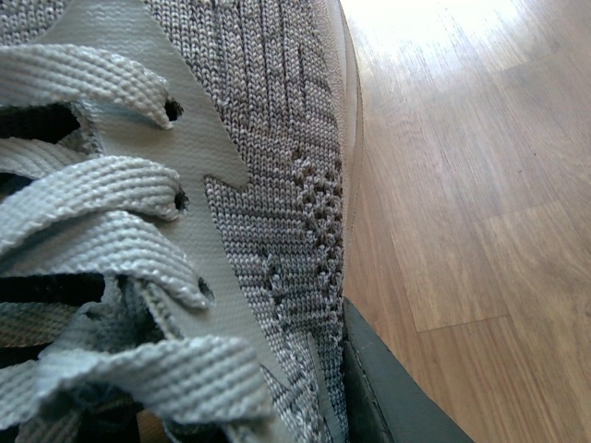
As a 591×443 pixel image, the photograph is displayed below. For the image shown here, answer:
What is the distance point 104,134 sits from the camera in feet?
0.205

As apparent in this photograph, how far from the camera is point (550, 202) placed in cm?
46.2

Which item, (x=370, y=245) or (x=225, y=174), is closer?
(x=225, y=174)

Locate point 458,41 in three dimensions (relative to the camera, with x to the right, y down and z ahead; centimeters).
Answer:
(26.8, -30.3, 60.0)

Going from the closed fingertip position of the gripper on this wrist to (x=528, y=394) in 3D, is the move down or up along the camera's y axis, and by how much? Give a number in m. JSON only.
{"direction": "down", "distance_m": 0.162}

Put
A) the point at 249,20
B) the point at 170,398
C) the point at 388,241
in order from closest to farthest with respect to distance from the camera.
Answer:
the point at 170,398 < the point at 249,20 < the point at 388,241

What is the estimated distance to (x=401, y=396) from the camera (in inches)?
2.59

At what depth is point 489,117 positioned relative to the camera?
0.529m

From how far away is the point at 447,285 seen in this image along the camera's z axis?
471 mm

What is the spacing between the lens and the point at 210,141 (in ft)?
0.232

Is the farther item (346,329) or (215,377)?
(346,329)

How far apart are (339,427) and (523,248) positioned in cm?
47.0

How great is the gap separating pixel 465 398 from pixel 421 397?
415 millimetres

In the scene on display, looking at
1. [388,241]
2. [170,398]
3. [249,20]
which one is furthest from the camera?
[388,241]

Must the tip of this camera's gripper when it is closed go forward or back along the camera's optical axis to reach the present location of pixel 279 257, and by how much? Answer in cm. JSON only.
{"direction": "back", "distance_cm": 2.3}

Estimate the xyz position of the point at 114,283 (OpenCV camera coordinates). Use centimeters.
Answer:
(-3.2, 1.0, 6.4)

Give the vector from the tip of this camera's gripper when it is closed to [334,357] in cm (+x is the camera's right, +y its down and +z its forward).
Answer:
(0.1, 0.6, -2.0)

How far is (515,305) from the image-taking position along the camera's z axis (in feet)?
1.433

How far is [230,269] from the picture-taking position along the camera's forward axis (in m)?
0.069

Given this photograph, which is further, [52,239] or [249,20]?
[249,20]

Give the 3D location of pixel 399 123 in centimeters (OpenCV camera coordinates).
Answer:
(16.2, -16.1, 57.4)

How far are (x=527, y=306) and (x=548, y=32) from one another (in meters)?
0.421

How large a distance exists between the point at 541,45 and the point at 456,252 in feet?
1.146

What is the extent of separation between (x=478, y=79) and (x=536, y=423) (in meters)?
0.465

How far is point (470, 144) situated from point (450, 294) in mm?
220

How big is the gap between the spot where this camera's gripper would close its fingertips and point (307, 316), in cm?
2.2

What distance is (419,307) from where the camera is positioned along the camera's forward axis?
0.468 metres
